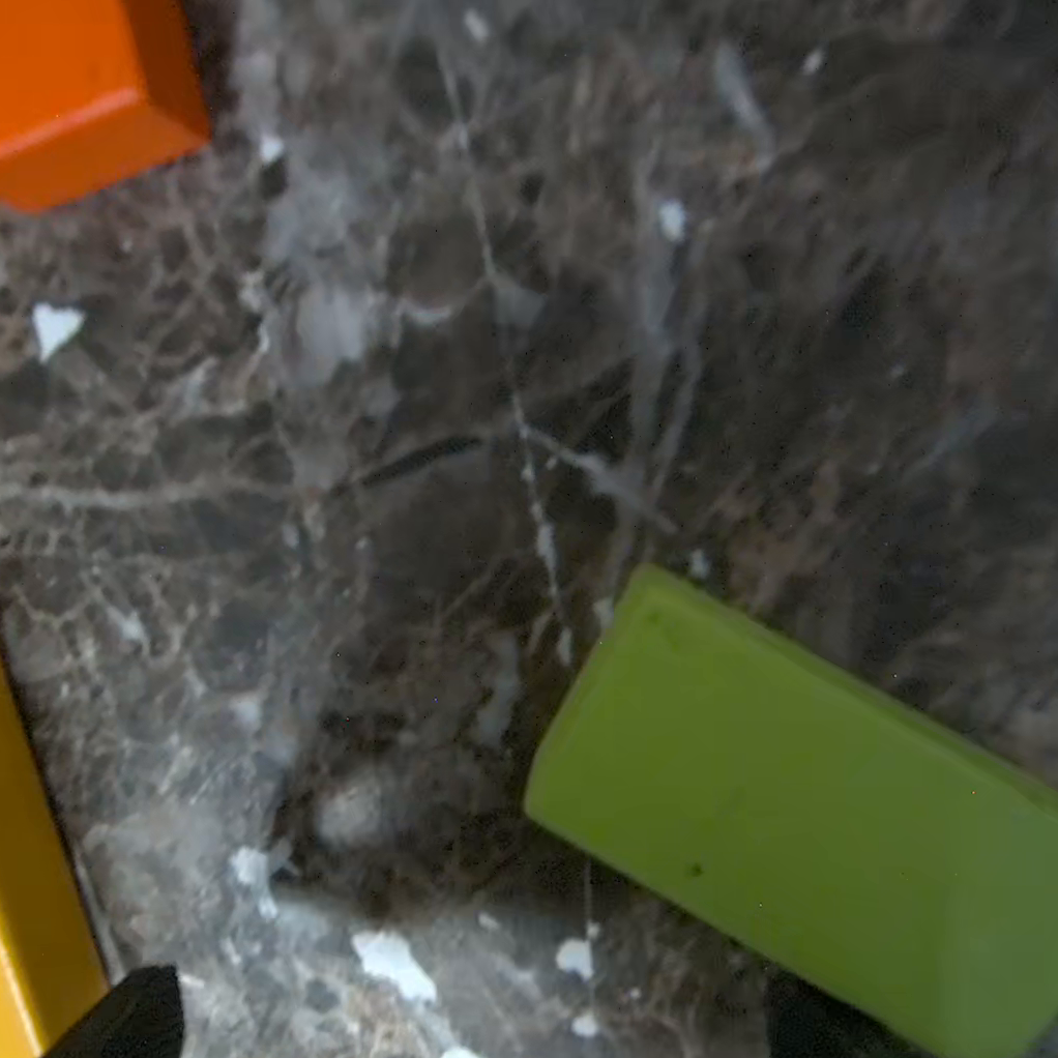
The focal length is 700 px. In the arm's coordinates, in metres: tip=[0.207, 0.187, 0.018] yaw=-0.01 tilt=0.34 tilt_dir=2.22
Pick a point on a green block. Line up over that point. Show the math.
Green block: pixel (940, 947)
Going straight down, the gripper lands at: (489, 943)
Offset right in the image ≈ 0.054 m
Offset up in the image ≈ 0.018 m
Image right, in the arm's axes = (cos(yaw), sin(yaw)) = (cos(-0.01), sin(-0.01)) = (1.000, -0.010)
Image up, in the arm's axes = (-sin(yaw), cos(yaw)) = (0.010, 1.000)
Move = offset right × image right + offset up × image up = 0.054 × (1.000, -0.010) + 0.018 × (0.010, 1.000) = (0.054, 0.017) m
Goal = tip + move = (0.207, 0.187) + (0.054, 0.017) = (0.261, 0.204) m
Distance to move = √(0.054² + 0.017²) = 0.057 m
Already lined up (within 0.02 m)? 0.057 ≥ 0.02, so no
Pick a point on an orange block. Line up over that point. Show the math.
Orange block: pixel (50, 71)
Going straight down, the gripper lands at: (489, 943)
Offset right in the image ≈ -0.047 m
Offset up in the image ≈ 0.106 m
Image right, in the arm's axes = (cos(yaw), sin(yaw)) = (cos(-0.01), sin(-0.01)) = (1.000, -0.010)
Image up, in the arm's axes = (-sin(yaw), cos(yaw)) = (0.010, 1.000)
Move = offset right × image right + offset up × image up = -0.047 × (1.000, -0.010) + 0.106 × (0.010, 1.000) = (-0.046, 0.106) m
Goal = tip + move = (0.207, 0.187) + (-0.046, 0.106) = (0.161, 0.293) m
Distance to move = √((-0.046)² + 0.106²) = 0.116 m
Already lined up (within 0.02 m)? 0.116 ≥ 0.02, so no
